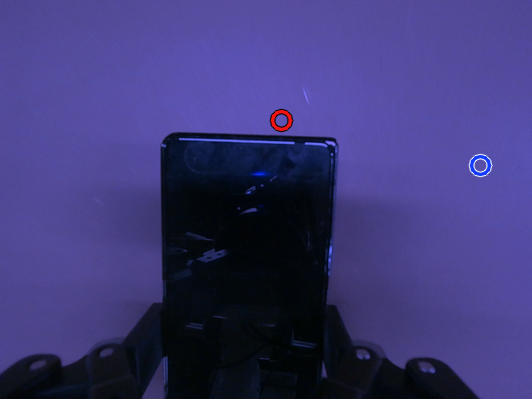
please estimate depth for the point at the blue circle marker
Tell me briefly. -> 17.0 cm from the camera.
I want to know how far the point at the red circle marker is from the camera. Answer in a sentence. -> I'd estimate 16.7 cm.
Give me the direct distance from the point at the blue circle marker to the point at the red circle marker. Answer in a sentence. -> I get 10.9 cm.
